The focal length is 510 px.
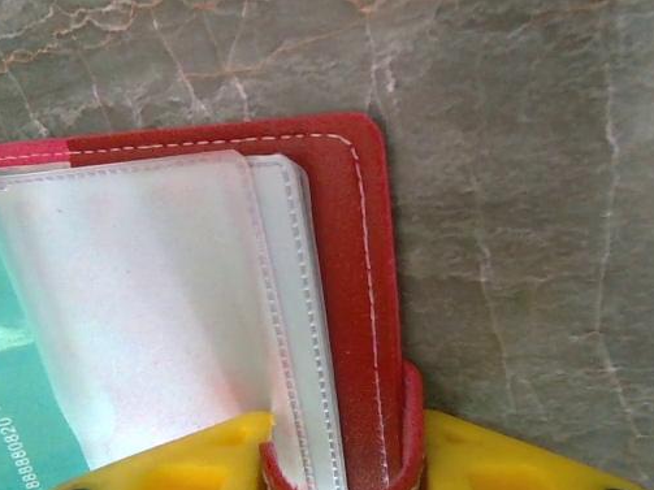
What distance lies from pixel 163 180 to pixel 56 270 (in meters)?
0.030

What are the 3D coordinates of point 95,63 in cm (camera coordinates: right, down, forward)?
(-4.0, -3.2, 9.0)

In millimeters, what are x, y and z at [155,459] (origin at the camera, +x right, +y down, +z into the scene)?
(-24, 30, 73)

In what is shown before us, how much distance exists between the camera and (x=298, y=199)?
75 millimetres

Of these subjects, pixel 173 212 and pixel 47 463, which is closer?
pixel 173 212

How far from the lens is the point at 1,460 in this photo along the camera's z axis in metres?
0.111

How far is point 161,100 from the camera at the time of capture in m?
0.088

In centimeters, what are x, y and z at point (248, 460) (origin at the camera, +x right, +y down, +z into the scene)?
(-1.1, 3.0, 7.2)

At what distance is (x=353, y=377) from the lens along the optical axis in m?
0.084

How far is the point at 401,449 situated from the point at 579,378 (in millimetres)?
31

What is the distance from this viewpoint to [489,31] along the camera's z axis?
0.068 metres

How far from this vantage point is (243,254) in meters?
0.080

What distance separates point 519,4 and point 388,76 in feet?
0.064

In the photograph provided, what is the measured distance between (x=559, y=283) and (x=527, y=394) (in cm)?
2.0

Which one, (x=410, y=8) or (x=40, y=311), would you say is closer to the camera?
(x=410, y=8)

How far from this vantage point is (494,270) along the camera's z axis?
0.256ft

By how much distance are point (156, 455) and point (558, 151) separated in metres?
0.071

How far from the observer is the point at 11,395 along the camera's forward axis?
4.18 inches

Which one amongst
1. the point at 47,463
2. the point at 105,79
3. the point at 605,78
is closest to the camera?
the point at 605,78

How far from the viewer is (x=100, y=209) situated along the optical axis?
0.086 meters

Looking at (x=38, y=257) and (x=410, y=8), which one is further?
(x=38, y=257)

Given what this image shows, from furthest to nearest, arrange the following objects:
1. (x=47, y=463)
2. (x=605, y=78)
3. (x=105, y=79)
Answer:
1. (x=47, y=463)
2. (x=105, y=79)
3. (x=605, y=78)
